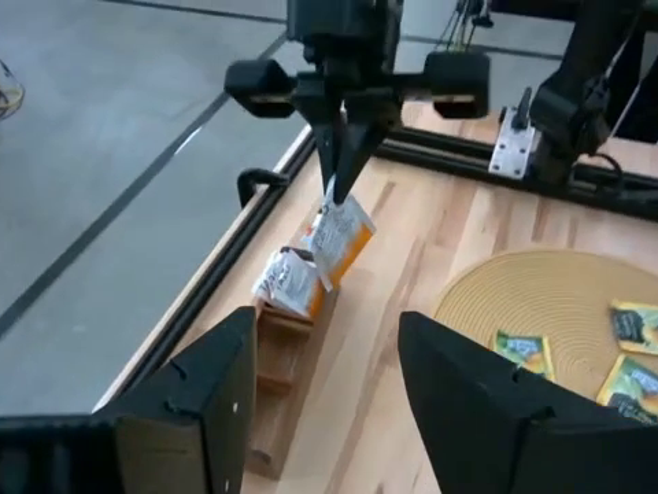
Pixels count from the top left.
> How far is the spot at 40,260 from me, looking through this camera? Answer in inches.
78.2 in
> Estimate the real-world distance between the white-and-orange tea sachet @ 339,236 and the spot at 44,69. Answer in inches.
161.7 in
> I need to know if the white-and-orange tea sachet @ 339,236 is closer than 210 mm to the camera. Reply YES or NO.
NO
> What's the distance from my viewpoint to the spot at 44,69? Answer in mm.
3447 mm
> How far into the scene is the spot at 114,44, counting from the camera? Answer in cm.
370.6 cm
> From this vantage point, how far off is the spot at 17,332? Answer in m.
1.711 m
